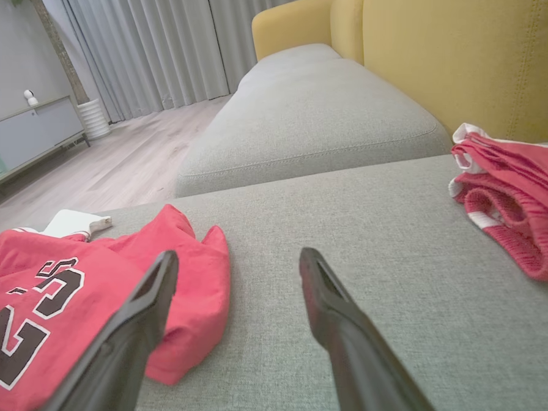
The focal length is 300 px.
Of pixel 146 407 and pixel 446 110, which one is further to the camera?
pixel 446 110

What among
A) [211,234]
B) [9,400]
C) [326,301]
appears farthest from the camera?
[211,234]

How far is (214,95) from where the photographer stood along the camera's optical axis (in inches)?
147.15

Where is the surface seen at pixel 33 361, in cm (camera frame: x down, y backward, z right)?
(10.4, -17.3, -16.1)

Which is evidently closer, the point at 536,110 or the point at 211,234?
the point at 211,234

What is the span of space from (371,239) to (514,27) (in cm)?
41.6

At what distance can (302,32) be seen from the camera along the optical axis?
101.50 inches

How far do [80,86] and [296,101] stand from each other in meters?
3.228

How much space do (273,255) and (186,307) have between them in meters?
0.094

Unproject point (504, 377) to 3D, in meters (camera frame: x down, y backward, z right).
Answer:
(0.085, -0.152, 0.115)

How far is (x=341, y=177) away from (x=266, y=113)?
0.451 m

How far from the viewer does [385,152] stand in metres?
0.580

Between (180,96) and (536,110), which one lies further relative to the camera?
(180,96)

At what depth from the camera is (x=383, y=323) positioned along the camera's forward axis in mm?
186

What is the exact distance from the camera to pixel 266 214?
32.3 centimetres

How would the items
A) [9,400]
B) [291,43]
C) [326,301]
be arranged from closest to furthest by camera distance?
[326,301] → [9,400] → [291,43]

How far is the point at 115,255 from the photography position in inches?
10.00

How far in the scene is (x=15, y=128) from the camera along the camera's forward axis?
206.7cm

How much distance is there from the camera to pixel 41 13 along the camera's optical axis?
2.745 meters

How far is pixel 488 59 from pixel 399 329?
50.6 centimetres

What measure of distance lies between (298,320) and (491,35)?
0.536 metres

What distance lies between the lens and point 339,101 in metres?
0.755

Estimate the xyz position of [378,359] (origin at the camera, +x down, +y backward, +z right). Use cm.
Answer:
(3.4, -6.7, 2.3)
